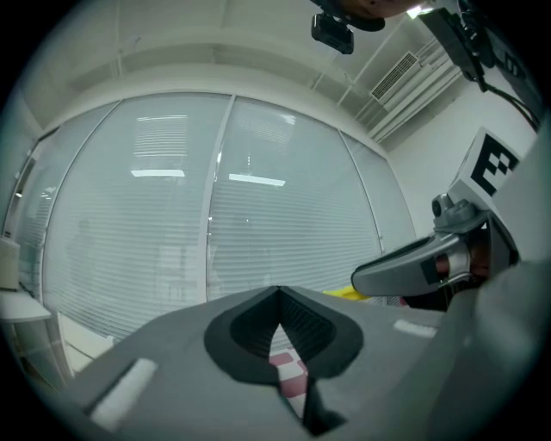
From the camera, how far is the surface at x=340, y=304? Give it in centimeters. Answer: 6.8 cm from the camera.
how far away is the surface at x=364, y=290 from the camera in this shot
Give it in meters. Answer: About 0.111 m.
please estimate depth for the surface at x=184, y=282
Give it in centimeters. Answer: Maybe 35.7 cm.
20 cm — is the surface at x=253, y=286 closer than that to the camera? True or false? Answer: false
